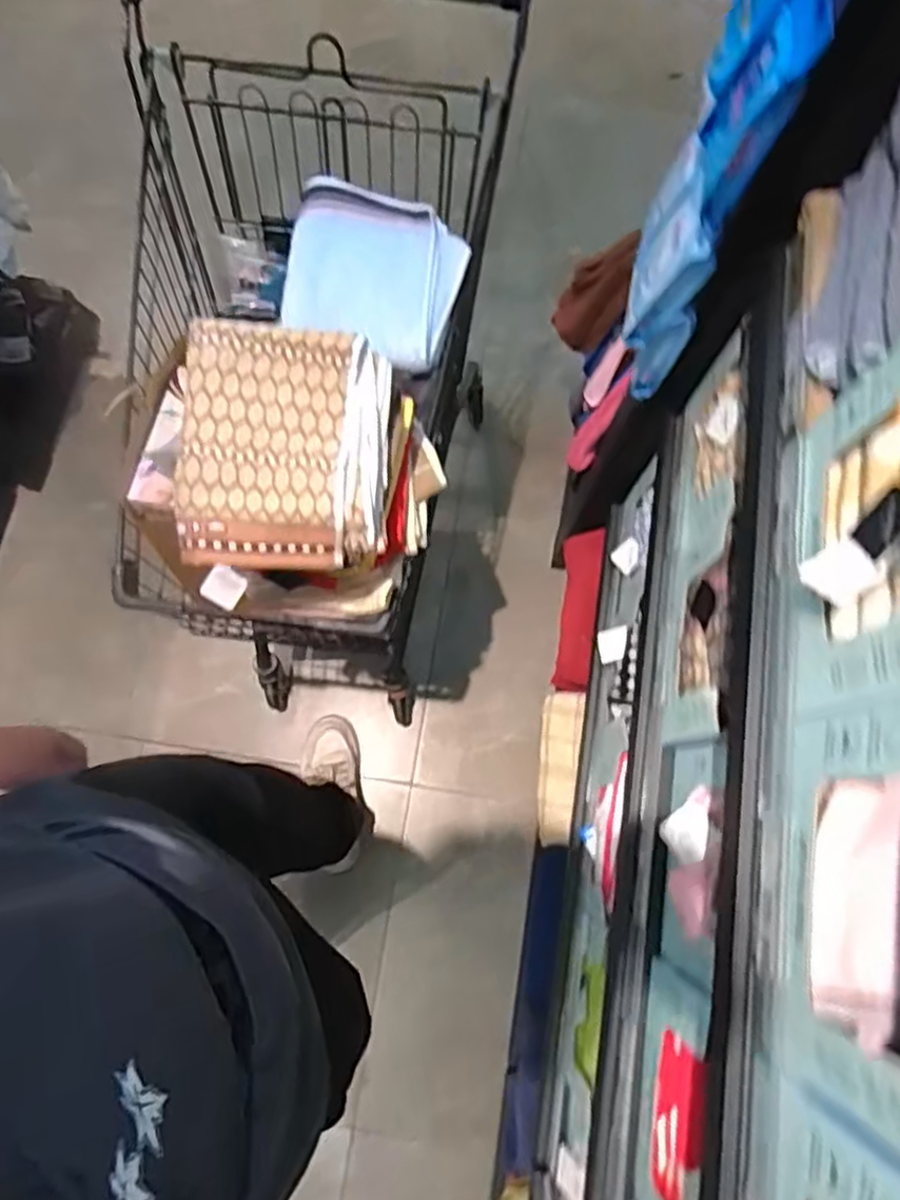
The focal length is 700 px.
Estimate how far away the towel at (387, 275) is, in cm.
78.0
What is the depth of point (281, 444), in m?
0.619
